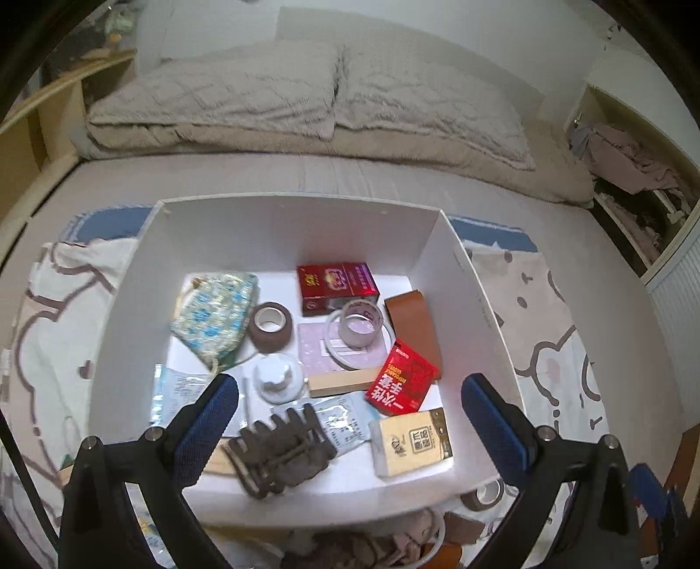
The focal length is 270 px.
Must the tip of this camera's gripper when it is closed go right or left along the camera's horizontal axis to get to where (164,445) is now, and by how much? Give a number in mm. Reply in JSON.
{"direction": "left", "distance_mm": 55}

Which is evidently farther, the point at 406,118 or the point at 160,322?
the point at 406,118

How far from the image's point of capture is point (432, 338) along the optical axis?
0.932 feet

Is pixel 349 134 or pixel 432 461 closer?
pixel 432 461

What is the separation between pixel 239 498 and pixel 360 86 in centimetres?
80.5

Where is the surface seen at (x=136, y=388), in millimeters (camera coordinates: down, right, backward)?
(76, -180, -168)

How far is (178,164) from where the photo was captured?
0.464 meters

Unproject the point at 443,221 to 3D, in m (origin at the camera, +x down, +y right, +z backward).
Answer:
(-0.084, 0.103, -0.267)

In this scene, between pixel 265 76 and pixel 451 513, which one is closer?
pixel 451 513

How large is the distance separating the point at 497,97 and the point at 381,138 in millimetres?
532

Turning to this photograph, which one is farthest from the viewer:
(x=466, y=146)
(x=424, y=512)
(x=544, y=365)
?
(x=466, y=146)

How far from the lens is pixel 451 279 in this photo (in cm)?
26.0

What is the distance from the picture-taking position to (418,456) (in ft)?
0.661

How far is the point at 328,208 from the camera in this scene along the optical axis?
258mm

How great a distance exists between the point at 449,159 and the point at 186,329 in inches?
28.16

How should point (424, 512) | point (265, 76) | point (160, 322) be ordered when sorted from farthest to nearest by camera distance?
1. point (265, 76)
2. point (160, 322)
3. point (424, 512)

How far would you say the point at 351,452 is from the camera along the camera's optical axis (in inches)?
8.72

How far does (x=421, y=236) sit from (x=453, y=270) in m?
0.066

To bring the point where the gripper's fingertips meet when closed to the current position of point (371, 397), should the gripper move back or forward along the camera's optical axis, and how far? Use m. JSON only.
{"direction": "forward", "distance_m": 0.104}

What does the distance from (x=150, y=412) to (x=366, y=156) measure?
649 millimetres

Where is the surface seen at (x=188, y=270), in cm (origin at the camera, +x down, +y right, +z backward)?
(-3.6, -19.8, -29.2)

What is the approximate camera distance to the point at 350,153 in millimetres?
575

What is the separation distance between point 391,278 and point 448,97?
635 millimetres

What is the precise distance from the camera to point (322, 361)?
266 millimetres

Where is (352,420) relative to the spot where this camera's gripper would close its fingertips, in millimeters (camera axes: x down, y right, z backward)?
(76, 5, -98)

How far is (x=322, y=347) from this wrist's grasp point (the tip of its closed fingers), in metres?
0.147

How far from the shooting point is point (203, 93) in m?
0.434
